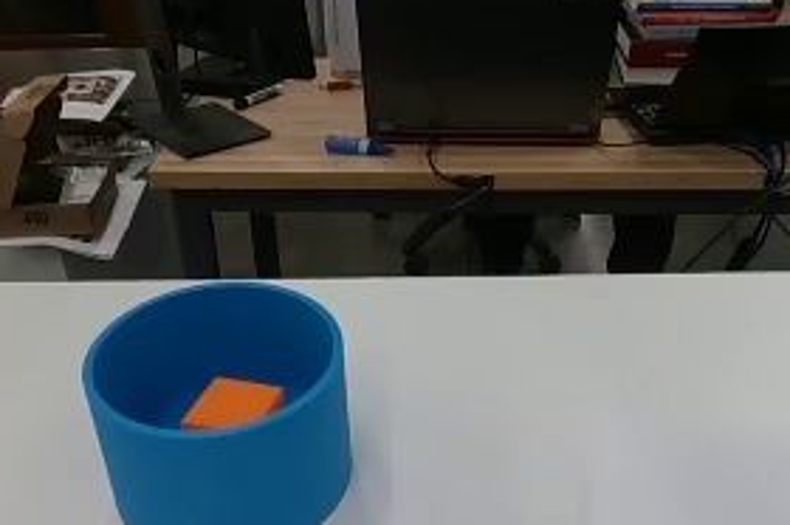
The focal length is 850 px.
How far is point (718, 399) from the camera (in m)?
0.643
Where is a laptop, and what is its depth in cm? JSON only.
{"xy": [475, 57], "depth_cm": 127.4}
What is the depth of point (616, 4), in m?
1.193
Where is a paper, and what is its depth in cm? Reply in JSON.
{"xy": [102, 249], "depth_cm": 158.8}
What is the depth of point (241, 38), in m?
1.273
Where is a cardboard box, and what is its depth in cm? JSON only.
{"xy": [23, 204], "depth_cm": 159.2}
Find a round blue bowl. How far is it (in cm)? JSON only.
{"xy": [235, 495], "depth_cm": 50.7}
